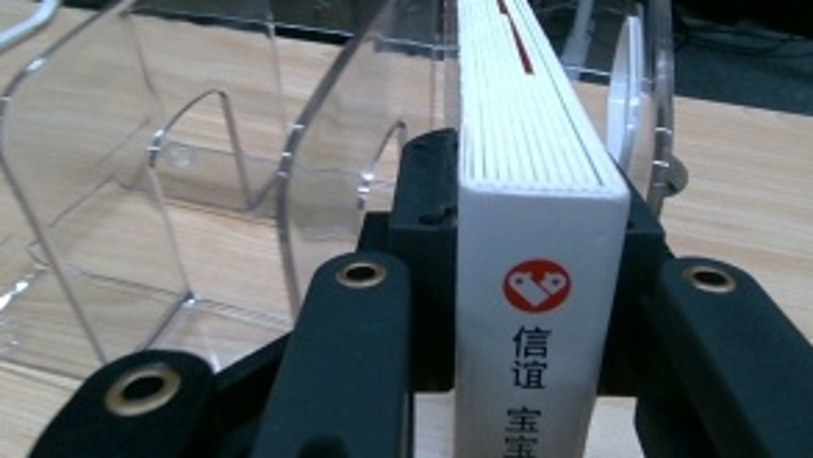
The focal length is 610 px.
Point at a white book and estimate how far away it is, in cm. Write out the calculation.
Location: (545, 187)
Endpoints: (460, 219), (627, 218)
Size in the image = sqrt((627 - 460)**2 + (219 - 218)**2) = 167 px
Actual size ~ 1.9 cm
Distance from the camera = focal length * actual size / size in the image = 610 * 1.9 / 167 = 6.9 cm
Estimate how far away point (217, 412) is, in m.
0.060
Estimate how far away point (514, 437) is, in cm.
8.3
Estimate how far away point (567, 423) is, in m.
0.081
